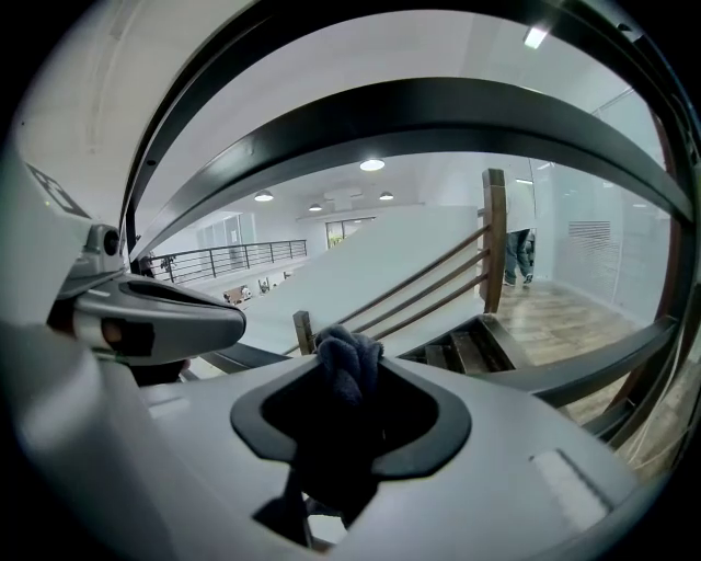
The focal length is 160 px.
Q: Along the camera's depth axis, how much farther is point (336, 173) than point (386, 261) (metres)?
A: 3.57
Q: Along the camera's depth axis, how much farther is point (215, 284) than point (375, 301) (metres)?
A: 2.18
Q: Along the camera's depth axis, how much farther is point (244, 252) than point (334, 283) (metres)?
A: 3.49
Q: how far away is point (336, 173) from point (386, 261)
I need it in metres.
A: 4.97
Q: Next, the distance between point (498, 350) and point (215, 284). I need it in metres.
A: 5.61
